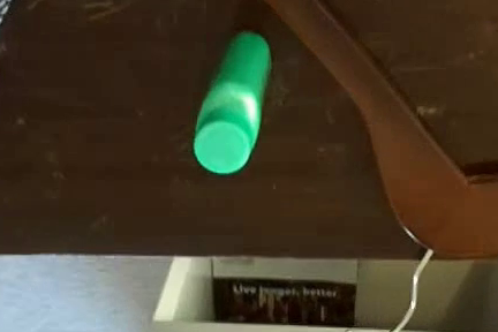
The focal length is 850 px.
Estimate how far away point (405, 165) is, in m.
0.433
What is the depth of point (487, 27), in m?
0.400
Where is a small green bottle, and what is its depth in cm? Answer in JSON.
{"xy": [229, 121], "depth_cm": 32.6}
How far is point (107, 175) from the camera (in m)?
0.450
